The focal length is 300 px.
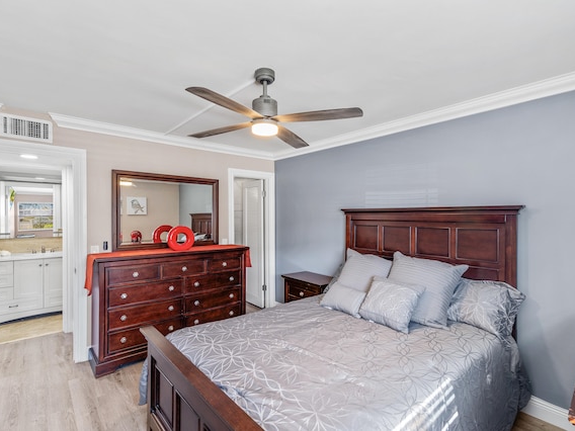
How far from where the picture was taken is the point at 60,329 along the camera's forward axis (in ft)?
13.2

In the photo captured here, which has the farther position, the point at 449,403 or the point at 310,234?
the point at 310,234

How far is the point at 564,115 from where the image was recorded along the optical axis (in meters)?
2.17

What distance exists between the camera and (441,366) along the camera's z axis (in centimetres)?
165

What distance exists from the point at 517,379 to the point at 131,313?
130 inches

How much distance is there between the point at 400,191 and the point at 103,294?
3.07 meters

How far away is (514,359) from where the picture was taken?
211 centimetres

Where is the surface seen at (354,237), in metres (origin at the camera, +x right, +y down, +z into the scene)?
(0.80, 0.26, 3.54)

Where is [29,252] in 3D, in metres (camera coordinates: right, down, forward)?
(-3.80, 0.55, 4.54)

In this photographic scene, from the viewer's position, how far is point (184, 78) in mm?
2196

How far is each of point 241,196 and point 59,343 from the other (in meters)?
3.10

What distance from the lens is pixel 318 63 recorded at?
1.96 m

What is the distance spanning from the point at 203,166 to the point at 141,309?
6.35ft

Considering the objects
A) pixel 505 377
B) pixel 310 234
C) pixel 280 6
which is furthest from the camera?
pixel 310 234

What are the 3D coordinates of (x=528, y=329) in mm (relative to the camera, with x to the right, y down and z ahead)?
(1873, 883, 2303)

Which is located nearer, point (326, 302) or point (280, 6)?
point (280, 6)

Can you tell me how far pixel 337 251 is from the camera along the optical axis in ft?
12.6

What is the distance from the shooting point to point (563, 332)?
7.07 ft

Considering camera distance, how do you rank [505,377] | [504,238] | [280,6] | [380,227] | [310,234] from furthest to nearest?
[310,234] > [380,227] > [504,238] > [505,377] > [280,6]

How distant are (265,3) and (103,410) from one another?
298cm

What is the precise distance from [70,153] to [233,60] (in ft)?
7.36

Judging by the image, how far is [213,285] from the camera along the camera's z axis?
353 centimetres

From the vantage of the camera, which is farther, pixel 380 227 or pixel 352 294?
pixel 380 227
